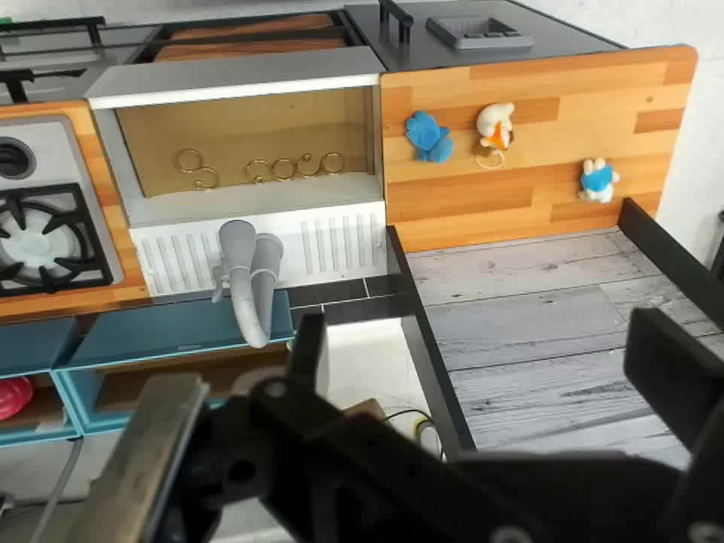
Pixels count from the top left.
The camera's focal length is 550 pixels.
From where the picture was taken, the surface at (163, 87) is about 665 mm away.
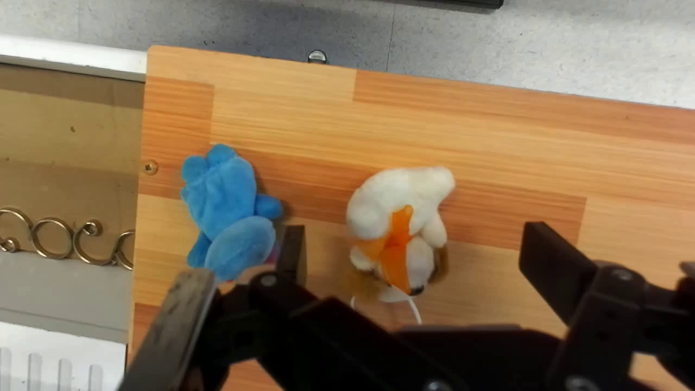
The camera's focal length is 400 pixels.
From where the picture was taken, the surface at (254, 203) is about 200 mm away.
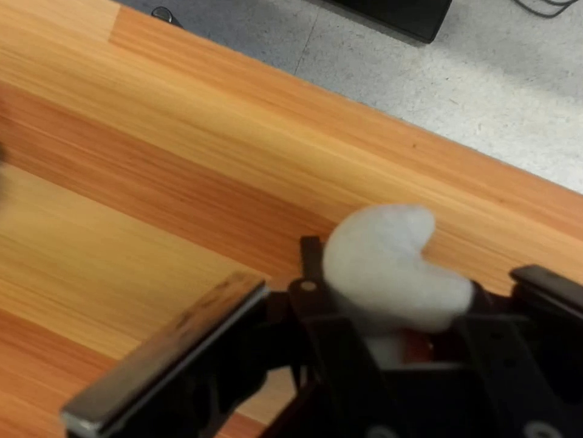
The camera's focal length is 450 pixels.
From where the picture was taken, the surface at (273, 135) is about 195 mm away.
